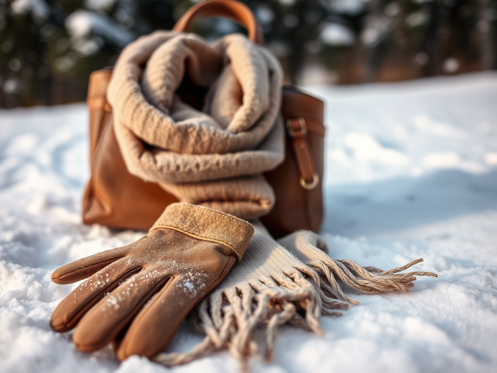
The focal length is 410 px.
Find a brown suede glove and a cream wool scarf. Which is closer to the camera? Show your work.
Brown suede glove: at (150, 278), depth: about 40.2 cm
Cream wool scarf: at (229, 183), depth: about 57.0 cm
Compare the depths: 40.2 < 57.0
Closer: brown suede glove
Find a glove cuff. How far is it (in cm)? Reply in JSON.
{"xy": [207, 225], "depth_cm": 48.0}
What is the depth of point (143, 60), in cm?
63.2
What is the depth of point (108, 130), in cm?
65.2
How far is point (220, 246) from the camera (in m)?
0.46
